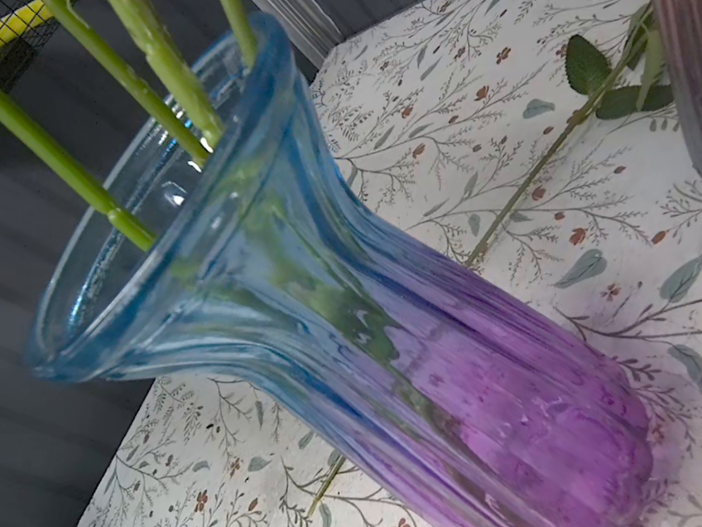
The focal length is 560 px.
A string stretched from the spot at <391, 343> to the spot at <232, 458> would measure 14.8in.
The segment joining the spot at <278, 36> and the spot at <303, 144> has a length of 0.9in.
The spot at <232, 458> sits 19.5in from the camera.
